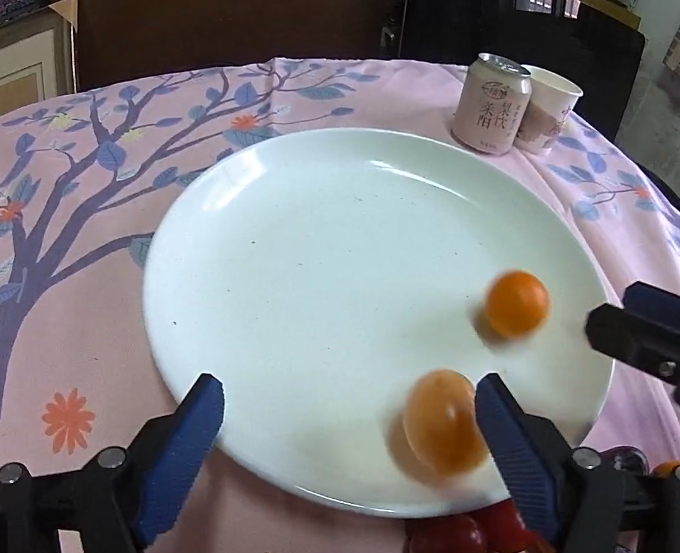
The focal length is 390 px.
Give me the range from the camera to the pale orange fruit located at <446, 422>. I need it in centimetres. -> 13.1 cm
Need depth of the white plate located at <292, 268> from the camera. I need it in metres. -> 0.219 m
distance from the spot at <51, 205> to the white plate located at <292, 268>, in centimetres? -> 20.4 cm
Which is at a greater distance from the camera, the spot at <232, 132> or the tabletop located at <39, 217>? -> the spot at <232, 132>
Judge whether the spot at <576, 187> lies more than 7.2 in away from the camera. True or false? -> true
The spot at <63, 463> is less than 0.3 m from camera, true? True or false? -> true
